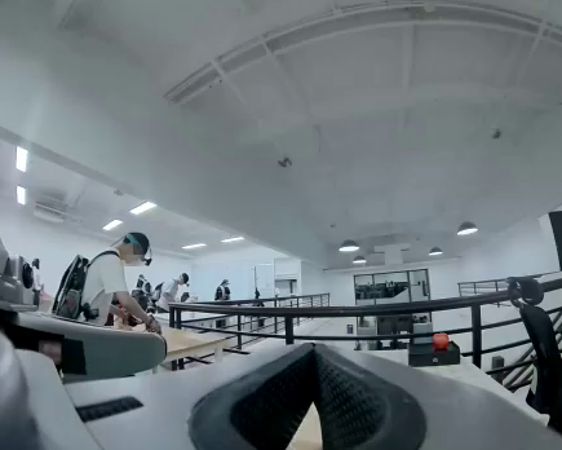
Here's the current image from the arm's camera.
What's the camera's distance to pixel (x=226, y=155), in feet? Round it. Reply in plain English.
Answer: Judging by eye, pixel (x=226, y=155) is 11 feet from the camera.
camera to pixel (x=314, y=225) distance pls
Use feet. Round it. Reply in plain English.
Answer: From the viewpoint of this photo, pixel (x=314, y=225) is 19 feet away.
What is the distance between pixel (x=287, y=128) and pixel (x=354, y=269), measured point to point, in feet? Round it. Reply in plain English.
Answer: distance from pixel (x=287, y=128) to pixel (x=354, y=269) is roughly 19 feet
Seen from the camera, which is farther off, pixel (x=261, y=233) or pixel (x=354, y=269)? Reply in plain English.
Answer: Looking at pixel (x=261, y=233) and pixel (x=354, y=269), the one further back is pixel (x=354, y=269).
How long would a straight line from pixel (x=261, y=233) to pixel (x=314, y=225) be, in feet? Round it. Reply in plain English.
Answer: Measured in 3D, the distance from pixel (x=261, y=233) to pixel (x=314, y=225) is 7 feet.
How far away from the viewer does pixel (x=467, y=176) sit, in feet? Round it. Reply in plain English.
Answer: The z-distance from the camera to pixel (x=467, y=176) is 10 feet.
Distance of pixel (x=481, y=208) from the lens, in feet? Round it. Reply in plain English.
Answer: Judging by eye, pixel (x=481, y=208) is 12 feet from the camera.
